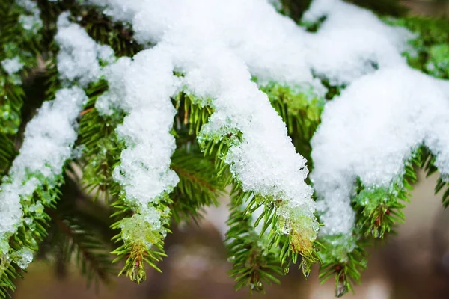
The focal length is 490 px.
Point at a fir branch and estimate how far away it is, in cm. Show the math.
Location: (249, 253)
Edge pixels: (234, 192), (263, 291)
Apparent size = √((263 − 234)² + (291 − 192)²) = 103 px
Real size ≈ 8.2 cm
Distance = focal length × real size ÷ apparent size = 490 × 8.2 ÷ 103 = 39.0 cm
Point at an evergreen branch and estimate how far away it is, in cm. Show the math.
Location: (98, 144)
Edge pixels: (96, 83), (98, 195)
Apparent size = √((98 − 96)² + (195 − 83)²) = 112 px
Real size ≈ 9.1 cm
Distance = focal length × real size ÷ apparent size = 490 × 9.1 ÷ 112 = 39.8 cm
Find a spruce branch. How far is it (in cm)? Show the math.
Location: (194, 185)
Edge pixels: (192, 218), (197, 149)
Apparent size = √((197 − 192)² + (218 − 149)²) = 69 px
Real size ≈ 5.8 cm
Distance = focal length × real size ÷ apparent size = 490 × 5.8 ÷ 69 = 41.2 cm
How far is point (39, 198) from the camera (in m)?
0.379
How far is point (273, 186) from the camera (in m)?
0.337
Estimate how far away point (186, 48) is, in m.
0.387
